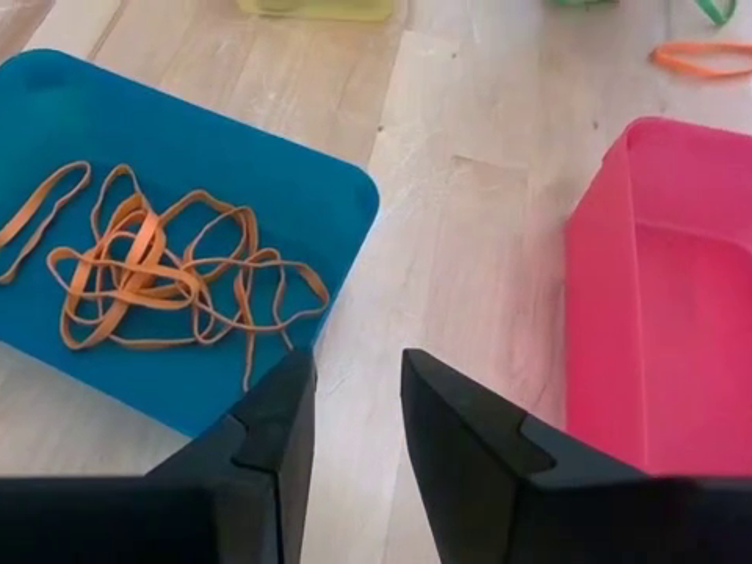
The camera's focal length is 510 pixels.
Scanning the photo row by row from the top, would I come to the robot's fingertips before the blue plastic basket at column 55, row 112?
no
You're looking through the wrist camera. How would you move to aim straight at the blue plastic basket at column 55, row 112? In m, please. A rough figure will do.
0.14 left / 0.05 up
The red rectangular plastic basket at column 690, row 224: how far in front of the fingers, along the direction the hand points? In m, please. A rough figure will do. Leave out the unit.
0.18
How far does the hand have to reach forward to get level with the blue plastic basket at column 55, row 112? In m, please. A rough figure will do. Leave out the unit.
0.18
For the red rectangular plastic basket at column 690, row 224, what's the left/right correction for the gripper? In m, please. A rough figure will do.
0.20 right
